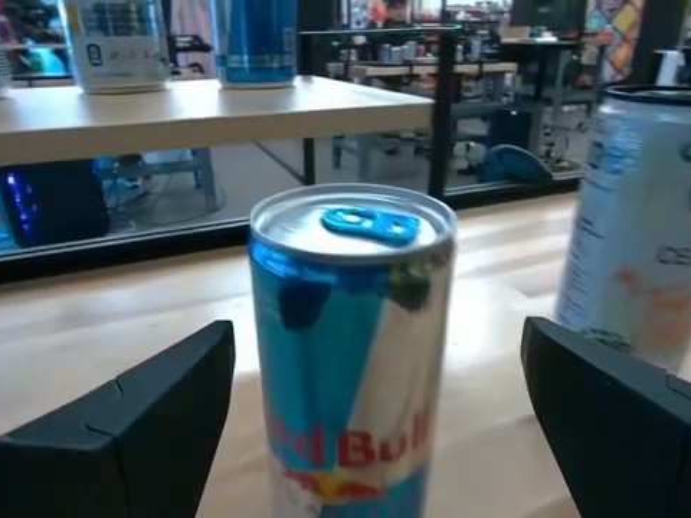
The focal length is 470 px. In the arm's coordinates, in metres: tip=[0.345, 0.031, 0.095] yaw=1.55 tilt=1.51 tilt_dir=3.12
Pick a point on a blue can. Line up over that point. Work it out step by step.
Blue can: at (350, 359)
Where the gripper would land: (377, 344)
Offset right in the picture ≈ -0.007 m
Offset up in the picture ≈ -0.002 m
Picture right, in the arm's axes = (cos(yaw), sin(yaw)) = (cos(1.55), sin(1.55)) = (0.021, 1.000)
Picture up, in the arm's axes = (-sin(yaw), cos(yaw)) = (-1.000, 0.021)
Move = offset right × picture right + offset up × picture up = -0.007 × (0.021, 1.000) + (-0.002) × (-1.000, 0.021) = (0.002, -0.007) m
Target = tip + move = (0.345, 0.031) + (0.002, -0.007) = (0.347, 0.024) m
Length of the move = √(0.002² + (-0.007)²) = 0.007 m
Lined up before moving (within 0.02 m)? 0.007 < 0.02, so yes
